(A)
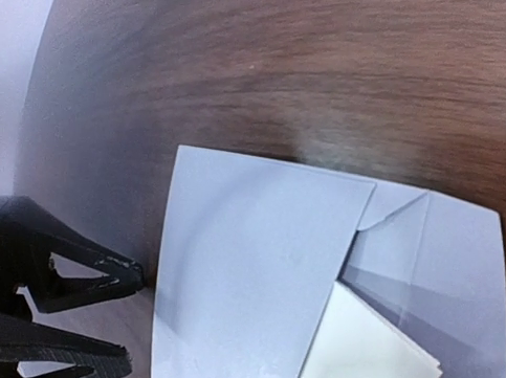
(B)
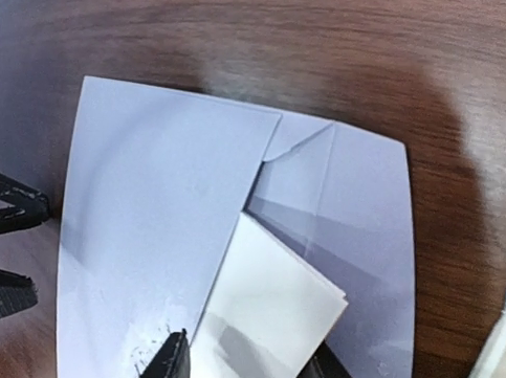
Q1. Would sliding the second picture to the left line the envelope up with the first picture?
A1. no

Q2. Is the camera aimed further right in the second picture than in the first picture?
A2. yes

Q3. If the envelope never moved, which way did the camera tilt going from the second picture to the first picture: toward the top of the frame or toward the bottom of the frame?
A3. toward the top of the frame

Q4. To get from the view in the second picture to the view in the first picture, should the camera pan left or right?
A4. left

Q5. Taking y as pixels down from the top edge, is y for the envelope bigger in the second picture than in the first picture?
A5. no

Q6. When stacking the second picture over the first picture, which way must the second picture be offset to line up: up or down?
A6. down

